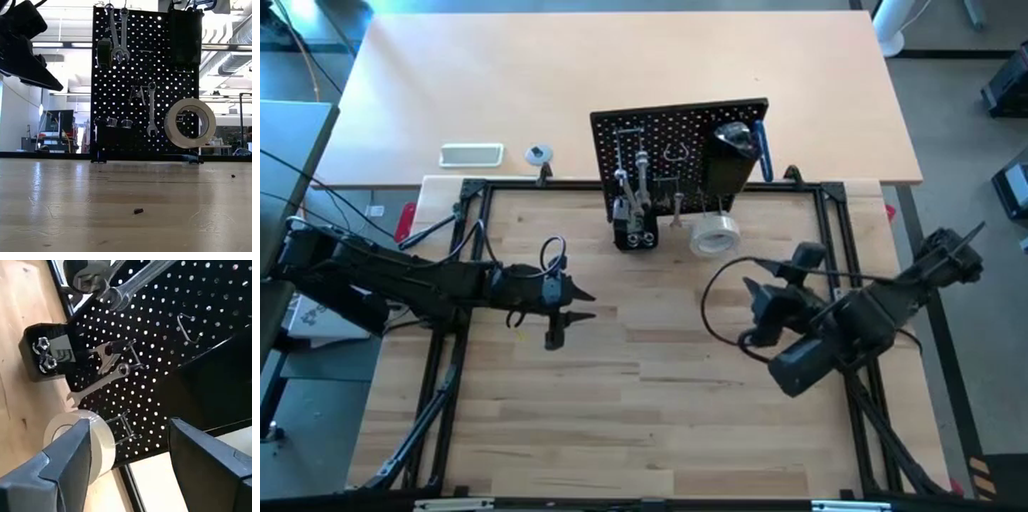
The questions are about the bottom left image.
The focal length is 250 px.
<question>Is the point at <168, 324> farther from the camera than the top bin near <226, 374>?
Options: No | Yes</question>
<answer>Yes</answer>
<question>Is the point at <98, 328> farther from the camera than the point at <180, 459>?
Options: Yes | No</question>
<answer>Yes</answer>
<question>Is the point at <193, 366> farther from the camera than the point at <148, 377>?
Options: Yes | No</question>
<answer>No</answer>
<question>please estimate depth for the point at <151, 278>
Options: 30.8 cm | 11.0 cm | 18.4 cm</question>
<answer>30.8 cm</answer>
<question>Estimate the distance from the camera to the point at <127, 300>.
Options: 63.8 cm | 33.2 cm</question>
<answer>33.2 cm</answer>
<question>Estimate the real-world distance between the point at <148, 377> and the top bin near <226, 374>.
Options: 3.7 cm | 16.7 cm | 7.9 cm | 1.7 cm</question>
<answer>16.7 cm</answer>
